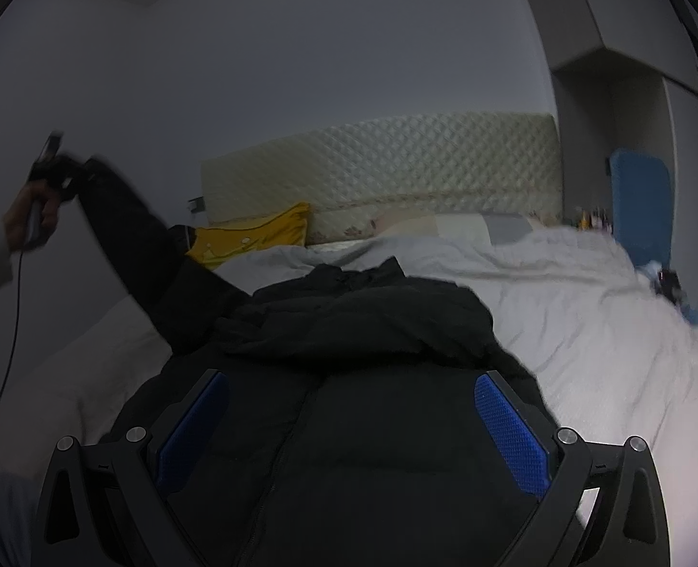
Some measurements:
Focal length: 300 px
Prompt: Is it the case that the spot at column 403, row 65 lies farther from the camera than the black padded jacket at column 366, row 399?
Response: yes

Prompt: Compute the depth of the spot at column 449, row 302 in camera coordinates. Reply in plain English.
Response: The spot at column 449, row 302 has a depth from the camera of 40.2 cm.

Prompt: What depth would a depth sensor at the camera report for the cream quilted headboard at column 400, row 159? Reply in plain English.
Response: The cream quilted headboard at column 400, row 159 is at a depth of 111.7 cm.

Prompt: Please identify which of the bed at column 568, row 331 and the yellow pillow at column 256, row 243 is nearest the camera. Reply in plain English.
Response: In the depth comparison of the bed at column 568, row 331 and the yellow pillow at column 256, row 243, the closer one is the bed.

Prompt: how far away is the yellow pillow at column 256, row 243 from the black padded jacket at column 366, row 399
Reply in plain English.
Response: The direct distance between the black padded jacket at column 366, row 399 and the yellow pillow at column 256, row 243 works out to 90.9 cm.

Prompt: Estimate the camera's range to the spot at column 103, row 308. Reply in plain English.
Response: From where the picture was taken, the spot at column 103, row 308 is about 110.9 cm away.

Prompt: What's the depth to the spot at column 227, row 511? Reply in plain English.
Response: Seen from the camera, the spot at column 227, row 511 lies at a depth of 16.8 cm.

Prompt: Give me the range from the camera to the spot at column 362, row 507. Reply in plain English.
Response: The spot at column 362, row 507 has a depth from the camera of 16.4 cm.

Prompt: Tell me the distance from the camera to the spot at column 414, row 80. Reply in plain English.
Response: Looking through the camera, the spot at column 414, row 80 is about 103.7 cm away.

